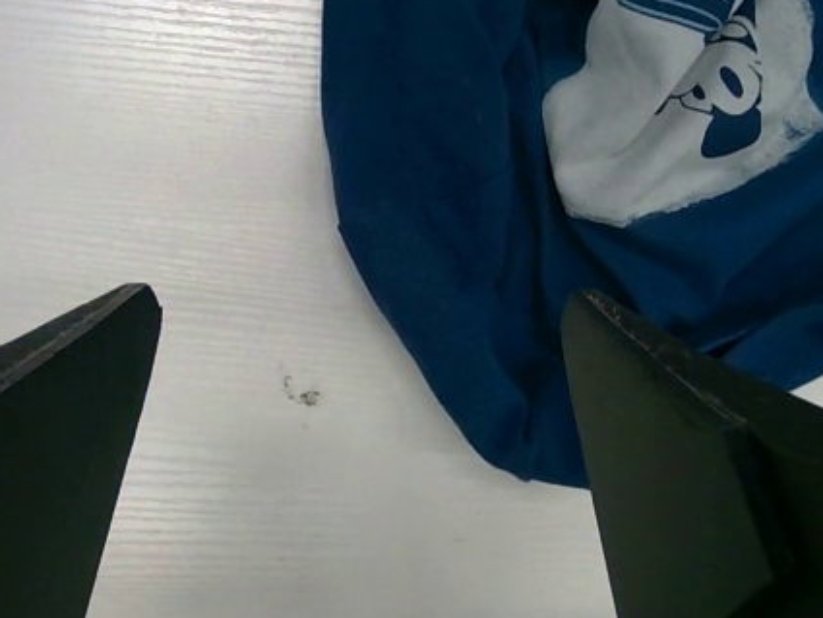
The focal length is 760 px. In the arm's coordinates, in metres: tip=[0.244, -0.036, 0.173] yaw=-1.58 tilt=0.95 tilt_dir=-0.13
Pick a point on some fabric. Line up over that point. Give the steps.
Fabric: pixel (669, 39)
Going straight down, the gripper lands at: (308, 280)
Gap right in the image ≈ 0.127 m
Gap up in the image ≈ 0.088 m
Image right, in the arm's axes = (cos(yaw), sin(yaw)) = (cos(-1.58), sin(-1.58)) = (-0.009, -1.000)
Image up, in the arm's axes = (-sin(yaw), cos(yaw)) = (1.000, -0.009)
Move = gap right × image right + gap up × image up = 0.127 × (-0.009, -1.000) + 0.088 × (1.000, -0.009) = (0.087, -0.128) m
Goal = tip + move = (0.244, -0.036) + (0.087, -0.128) = (0.331, -0.164) m
Length of the move = √(0.087² + (-0.128)²) = 0.155 m
Lined up before moving (within 0.02 m)? 0.155 ≥ 0.02, so no
